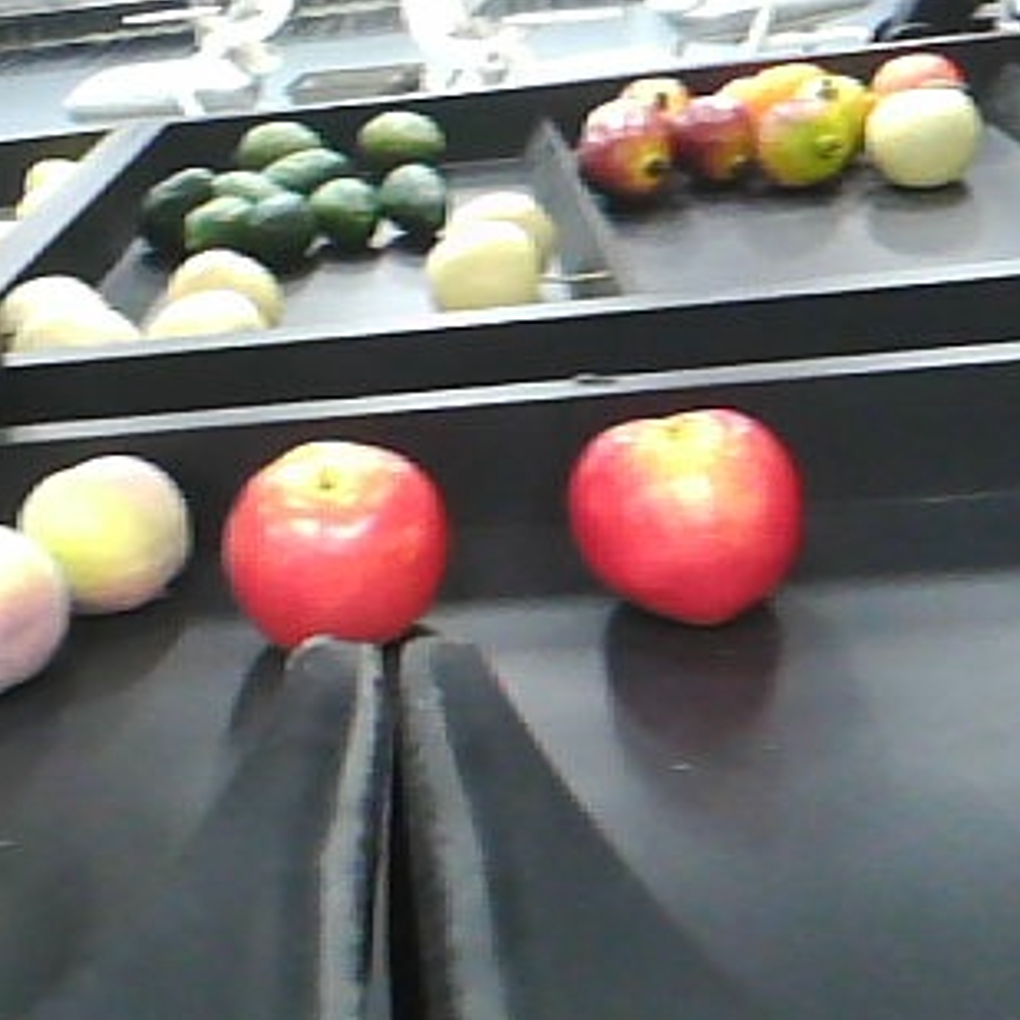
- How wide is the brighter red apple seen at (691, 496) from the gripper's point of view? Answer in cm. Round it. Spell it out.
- ten centimetres
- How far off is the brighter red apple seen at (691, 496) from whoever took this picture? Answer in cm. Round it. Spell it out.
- sixty-eight centimetres
